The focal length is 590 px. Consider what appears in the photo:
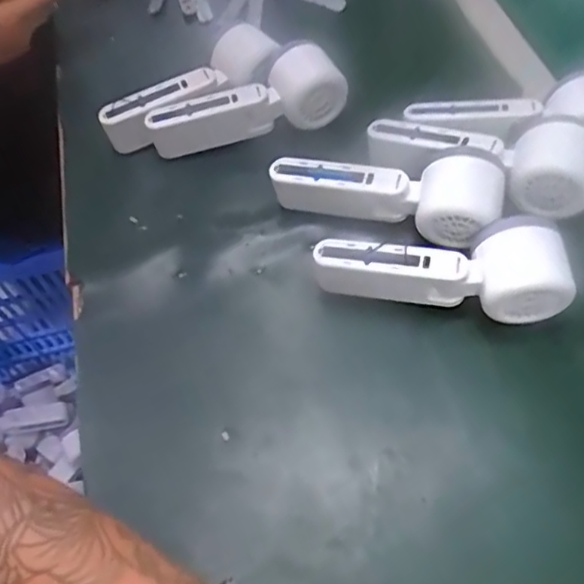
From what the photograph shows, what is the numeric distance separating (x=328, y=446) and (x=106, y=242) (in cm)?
23.6

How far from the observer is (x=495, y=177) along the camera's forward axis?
0.401 m

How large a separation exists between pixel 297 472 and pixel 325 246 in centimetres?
15.0

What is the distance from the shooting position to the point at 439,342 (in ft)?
1.322

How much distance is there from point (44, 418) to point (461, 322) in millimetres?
785

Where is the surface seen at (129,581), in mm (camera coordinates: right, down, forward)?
(-76, 135, 277)

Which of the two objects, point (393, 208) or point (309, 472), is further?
point (393, 208)

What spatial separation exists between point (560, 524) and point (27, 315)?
82.8cm

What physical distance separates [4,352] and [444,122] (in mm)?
848

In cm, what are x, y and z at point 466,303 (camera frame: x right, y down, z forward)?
(12.1, 0.8, 41.0)

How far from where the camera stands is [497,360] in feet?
1.297

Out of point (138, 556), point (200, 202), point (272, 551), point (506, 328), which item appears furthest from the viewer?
point (200, 202)

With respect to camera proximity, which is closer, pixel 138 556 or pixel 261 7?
pixel 138 556

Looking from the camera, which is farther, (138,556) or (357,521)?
(357,521)

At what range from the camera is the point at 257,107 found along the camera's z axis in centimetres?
47.5

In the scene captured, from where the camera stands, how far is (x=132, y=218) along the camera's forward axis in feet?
1.519

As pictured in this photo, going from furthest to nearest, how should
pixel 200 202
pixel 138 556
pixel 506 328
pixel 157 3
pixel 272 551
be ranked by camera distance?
pixel 157 3
pixel 200 202
pixel 506 328
pixel 272 551
pixel 138 556

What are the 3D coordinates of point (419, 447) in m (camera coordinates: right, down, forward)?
(0.079, 0.097, 0.368)

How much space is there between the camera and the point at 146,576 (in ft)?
0.919

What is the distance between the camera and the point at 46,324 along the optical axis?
0.970 metres

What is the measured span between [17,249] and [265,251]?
52.2 cm

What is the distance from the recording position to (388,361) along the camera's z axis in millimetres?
398

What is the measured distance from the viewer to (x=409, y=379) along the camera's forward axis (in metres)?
0.391
